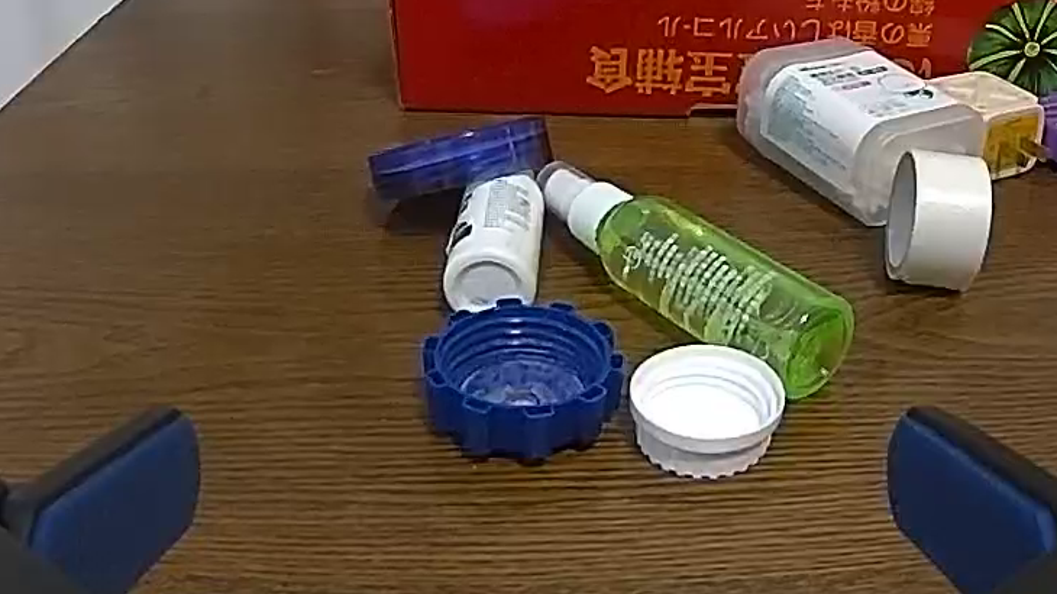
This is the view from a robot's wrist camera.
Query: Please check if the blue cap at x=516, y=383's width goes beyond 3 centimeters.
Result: yes
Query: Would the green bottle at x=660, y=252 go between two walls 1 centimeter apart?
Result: no
